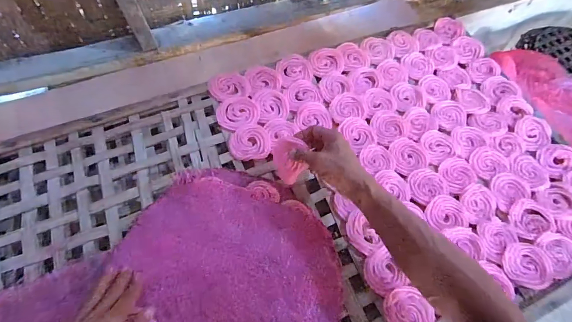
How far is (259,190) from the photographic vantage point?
0.55 meters

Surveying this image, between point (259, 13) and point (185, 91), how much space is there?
0.40 m

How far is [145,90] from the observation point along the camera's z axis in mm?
689

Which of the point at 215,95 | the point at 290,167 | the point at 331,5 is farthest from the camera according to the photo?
the point at 331,5

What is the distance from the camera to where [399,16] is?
84.0 centimetres

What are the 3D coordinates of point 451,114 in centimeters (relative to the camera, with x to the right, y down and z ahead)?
(33.7, -9.4, 66.5)

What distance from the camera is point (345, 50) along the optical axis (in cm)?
71.1

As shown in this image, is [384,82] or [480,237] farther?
[384,82]

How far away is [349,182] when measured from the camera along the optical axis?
454 millimetres

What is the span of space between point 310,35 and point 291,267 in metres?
0.56

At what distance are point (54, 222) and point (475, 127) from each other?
0.77m

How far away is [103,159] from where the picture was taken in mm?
574

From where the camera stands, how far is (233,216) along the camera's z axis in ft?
1.72

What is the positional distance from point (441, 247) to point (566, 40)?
1280mm

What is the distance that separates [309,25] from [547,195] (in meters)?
0.61

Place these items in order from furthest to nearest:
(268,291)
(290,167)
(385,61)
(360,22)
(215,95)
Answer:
1. (360,22)
2. (385,61)
3. (215,95)
4. (290,167)
5. (268,291)

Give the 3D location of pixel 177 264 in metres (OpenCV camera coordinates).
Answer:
(-0.161, 0.155, 0.483)

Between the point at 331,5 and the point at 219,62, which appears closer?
the point at 219,62

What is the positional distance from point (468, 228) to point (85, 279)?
613 millimetres

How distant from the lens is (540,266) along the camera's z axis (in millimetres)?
525

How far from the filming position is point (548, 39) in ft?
3.93

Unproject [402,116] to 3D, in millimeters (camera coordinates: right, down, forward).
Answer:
(234, -90, 656)

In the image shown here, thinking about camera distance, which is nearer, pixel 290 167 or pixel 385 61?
pixel 290 167
